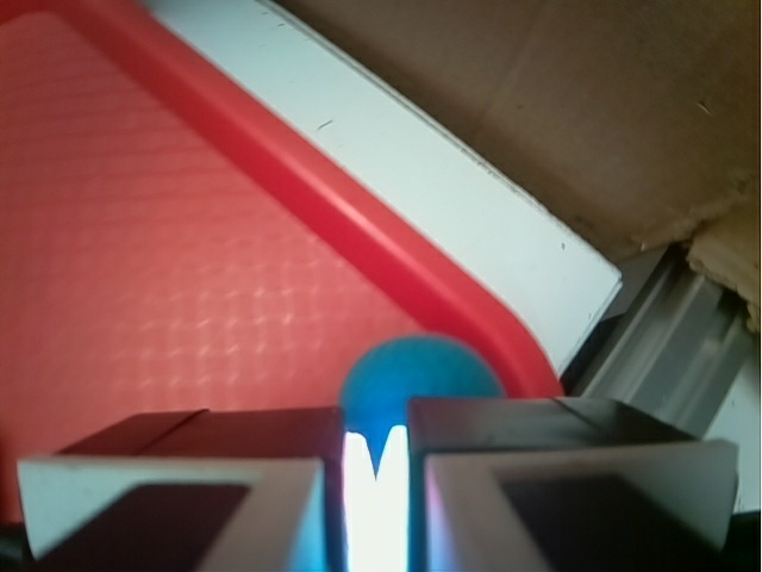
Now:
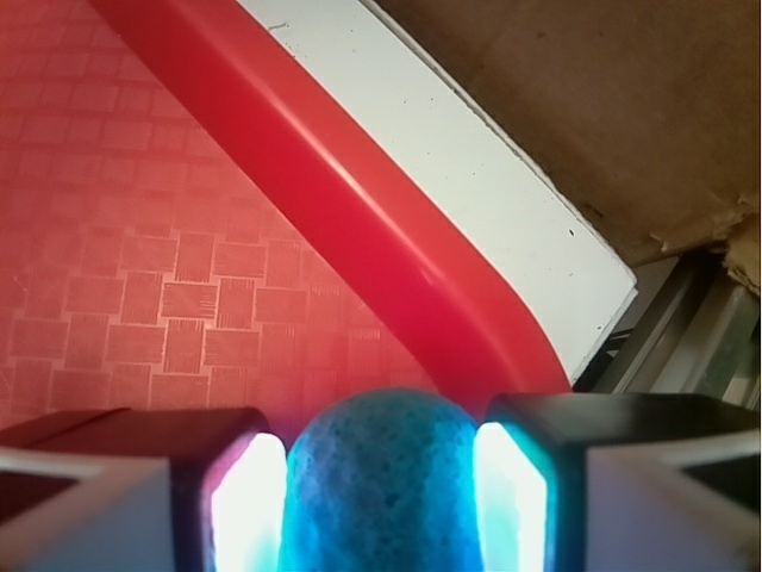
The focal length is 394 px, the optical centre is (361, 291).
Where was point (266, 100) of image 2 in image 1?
[334, 207]
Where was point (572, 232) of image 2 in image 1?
[564, 246]
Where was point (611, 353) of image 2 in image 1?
[603, 334]
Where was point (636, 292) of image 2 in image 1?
[621, 283]
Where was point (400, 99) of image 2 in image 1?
[421, 166]
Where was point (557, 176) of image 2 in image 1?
[551, 200]
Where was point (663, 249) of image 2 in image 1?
[642, 248]
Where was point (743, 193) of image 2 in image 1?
[692, 206]
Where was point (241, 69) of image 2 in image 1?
[316, 188]
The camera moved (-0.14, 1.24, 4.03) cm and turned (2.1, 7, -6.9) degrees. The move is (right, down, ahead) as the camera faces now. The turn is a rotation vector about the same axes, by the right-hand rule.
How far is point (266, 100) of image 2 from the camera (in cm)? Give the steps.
In image 1: (334, 207)
Lens distortion: small
Corrected for the turn = (334, 207) rotated by (-2.1, -7, 6.9) degrees = (295, 215)
Disparity in y = 215 − 100 = 115 px
Pixels from centre = 215 − 291 = -76 px
Depth = (focal length × move down − pixels from centre × move ahead) / disparity = (394 × 1.24 − (-76) × 4.03) / 115 = (488.56 − (-306.28)) / 115 = 794.84 / 115 = 6.9 cm
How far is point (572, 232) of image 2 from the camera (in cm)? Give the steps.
In image 1: (564, 246)
Lens distortion: small
Corrected for the turn = (564, 246) rotated by (-2.1, -7, 6.9) degrees = (509, 283)
Disparity in x = 509 − 572 = -63 px
Pixels from centre = 509 − 361 = 148 px
Depth = (focal length × move right − pixels from centre × move ahead) / disparity = (394 × (-0.14) − 148 × 4.03) / (-63) = (-55.16 − 596.44) / (-63) = -651.6 / (-63) = 10.3 cm
